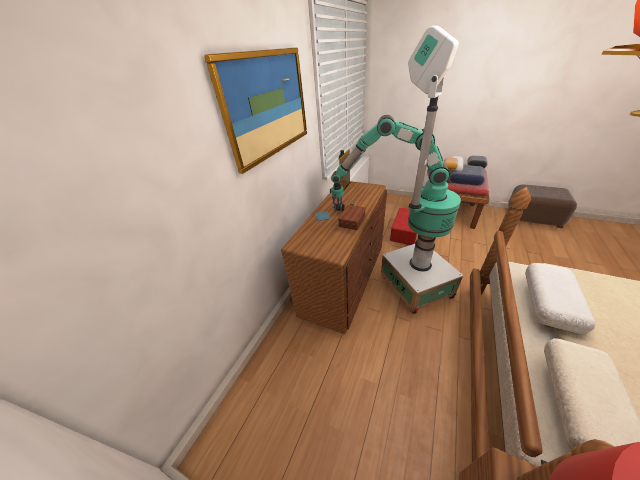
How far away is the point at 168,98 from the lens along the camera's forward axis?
3.635 feet

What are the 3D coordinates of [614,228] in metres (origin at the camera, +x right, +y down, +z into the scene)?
(3.548, -0.139, 2.947)

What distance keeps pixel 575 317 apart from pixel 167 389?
234.3cm

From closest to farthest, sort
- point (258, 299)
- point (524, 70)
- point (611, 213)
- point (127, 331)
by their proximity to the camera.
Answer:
point (127, 331)
point (258, 299)
point (524, 70)
point (611, 213)

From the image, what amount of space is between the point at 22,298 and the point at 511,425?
2105 mm

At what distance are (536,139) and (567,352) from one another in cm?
280.8

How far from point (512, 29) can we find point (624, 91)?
1.26 metres

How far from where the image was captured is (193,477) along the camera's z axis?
1.49m

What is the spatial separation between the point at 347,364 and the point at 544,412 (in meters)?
1.16

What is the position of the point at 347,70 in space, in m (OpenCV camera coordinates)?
(0.311, -1.920, 2.770)

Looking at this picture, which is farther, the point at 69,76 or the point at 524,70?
the point at 524,70

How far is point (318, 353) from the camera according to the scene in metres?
2.03

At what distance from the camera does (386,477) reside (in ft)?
4.65

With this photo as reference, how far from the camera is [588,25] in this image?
2288mm

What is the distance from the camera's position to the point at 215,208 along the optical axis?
147.8 centimetres

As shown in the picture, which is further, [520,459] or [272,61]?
[272,61]

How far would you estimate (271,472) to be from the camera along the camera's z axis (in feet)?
4.84

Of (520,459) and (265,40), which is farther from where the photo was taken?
(265,40)

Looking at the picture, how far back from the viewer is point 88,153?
0.90 meters

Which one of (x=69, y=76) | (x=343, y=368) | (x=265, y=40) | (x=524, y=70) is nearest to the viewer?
(x=69, y=76)

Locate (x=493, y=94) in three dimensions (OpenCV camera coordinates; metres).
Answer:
(2.019, -1.693, 2.846)

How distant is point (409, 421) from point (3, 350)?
2.00m

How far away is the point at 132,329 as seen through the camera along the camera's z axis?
1170 millimetres
